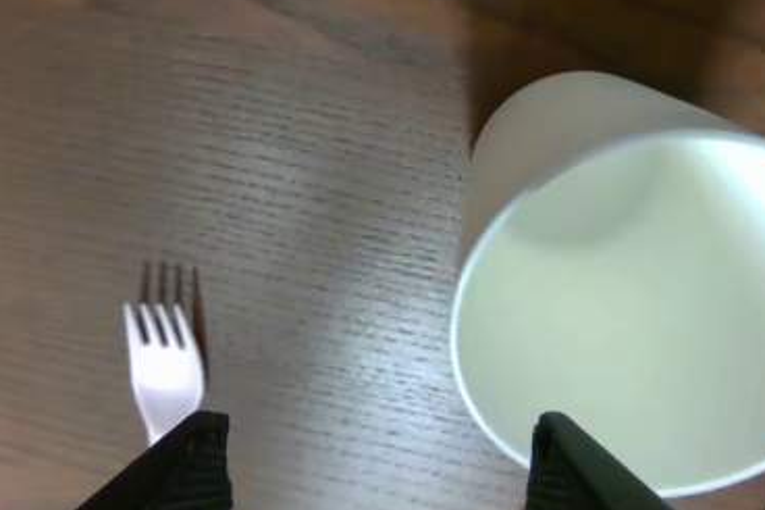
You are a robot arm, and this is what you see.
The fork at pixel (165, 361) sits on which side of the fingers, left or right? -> left
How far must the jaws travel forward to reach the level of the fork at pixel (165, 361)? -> approx. 112 mm
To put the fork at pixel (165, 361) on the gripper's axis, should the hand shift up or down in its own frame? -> down
